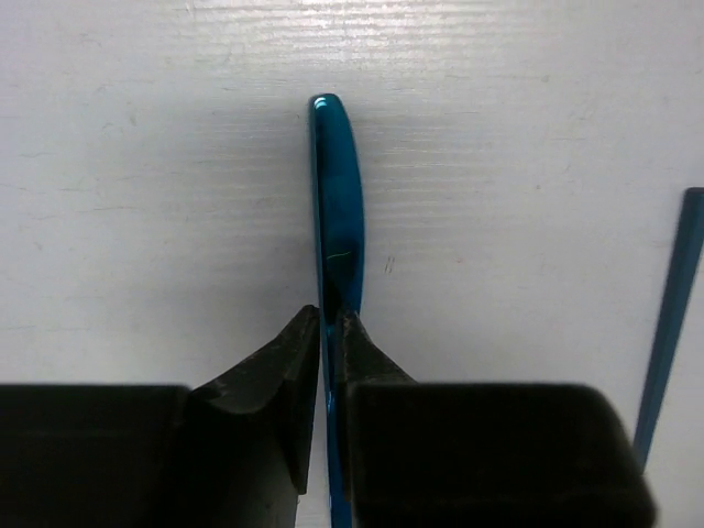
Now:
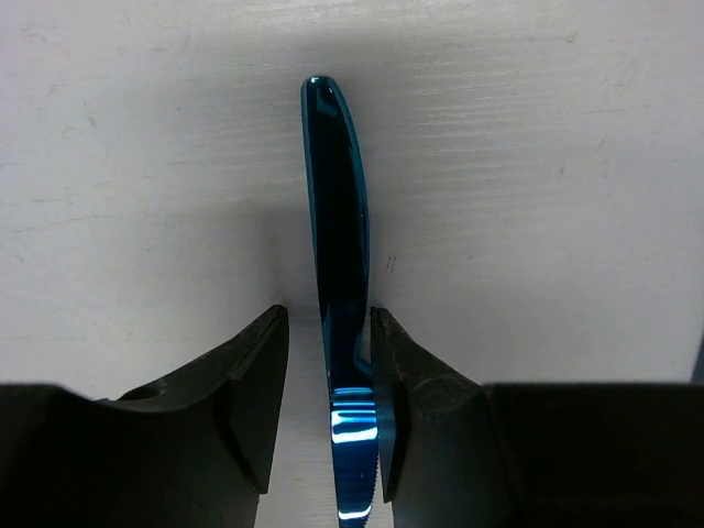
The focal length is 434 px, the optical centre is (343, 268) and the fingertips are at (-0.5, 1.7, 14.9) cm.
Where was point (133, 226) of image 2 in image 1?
[155, 219]
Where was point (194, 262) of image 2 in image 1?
[208, 257]
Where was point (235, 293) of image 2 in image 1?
[244, 289]
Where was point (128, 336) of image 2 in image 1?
[134, 328]
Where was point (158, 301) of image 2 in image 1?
[170, 294]
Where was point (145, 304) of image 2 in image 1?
[158, 295]
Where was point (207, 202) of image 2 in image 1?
[227, 201]
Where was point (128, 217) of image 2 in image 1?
[151, 210]
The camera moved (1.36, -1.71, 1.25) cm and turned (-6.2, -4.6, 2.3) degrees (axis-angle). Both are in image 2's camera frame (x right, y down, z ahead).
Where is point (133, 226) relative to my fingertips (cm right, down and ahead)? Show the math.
Match in image 1: (155, 219)
Lens distortion: small
Without the rotation = (155, 219) rotated by (6.2, 4.6, -2.3) degrees = (190, 180)
Parallax in x = 190 - 133 = 57 px
Pixels from centre = 190 - 343 = -153 px
Depth = (focal length · move right - pixels from centre · move ahead) / parallax = (434 · 1.36 - (-153) · 1.25) / 57 = (590.24 - (-191.25)) / 57 = 781.49 / 57 = 13.7 cm
Right of the camera = (x - centre x) · depth / focal length = (133 - 343) · 13.7 / 434 = -6.6 cm
Down from the camera = (y - centre y) · depth / focal length = (226 - 268) · 13.7 / 434 = -1.3 cm
Offset = (right, down, depth) - fingertips = (-6.6, -1.3, 13.7) - (-0.5, 1.7, 14.9) = (-6.1, -3.0, -1.2) cm
Between the fingers? no
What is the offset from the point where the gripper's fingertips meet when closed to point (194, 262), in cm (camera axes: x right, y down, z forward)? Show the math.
Match in image 1: (208, 257)
Lens distortion: small
Without the rotation = (208, 257) rotated by (6.2, 4.6, -2.3) degrees = (243, 215)
Parallax in x = 243 - 194 = 49 px
Pixels from centre = 243 - 343 = -100 px
Depth = (focal length · move right - pixels from centre · move ahead) / parallax = (434 · 1.36 - (-100) · 1.25) / 49 = (590.24 - (-125)) / 49 = 715.24 / 49 = 14.6 cm
Right of the camera = (x - centre x) · depth / focal length = (194 - 343) · 14.6 / 434 = -5.0 cm
Down from the camera = (y - centre y) · depth / focal length = (262 - 268) · 14.6 / 434 = -0.2 cm
Offset = (right, down, depth) - fingertips = (-5.0, -0.2, 14.6) - (-0.5, 1.7, 14.9) = (-4.5, -1.9, -0.3) cm
Between the fingers? maybe
